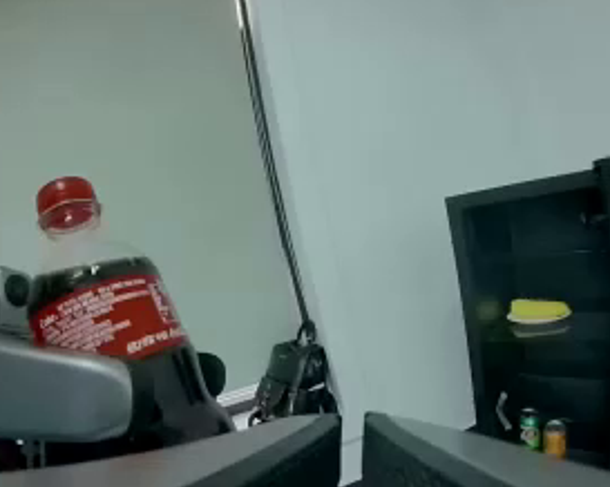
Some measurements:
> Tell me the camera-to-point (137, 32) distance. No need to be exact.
approx. 1.21 m
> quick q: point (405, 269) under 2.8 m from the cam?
yes
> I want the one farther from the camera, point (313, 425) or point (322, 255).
point (322, 255)
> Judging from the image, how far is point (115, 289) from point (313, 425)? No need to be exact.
approx. 0.09 m
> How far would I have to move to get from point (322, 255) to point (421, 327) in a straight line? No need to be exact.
approx. 0.46 m
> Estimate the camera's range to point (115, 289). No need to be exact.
approx. 0.12 m
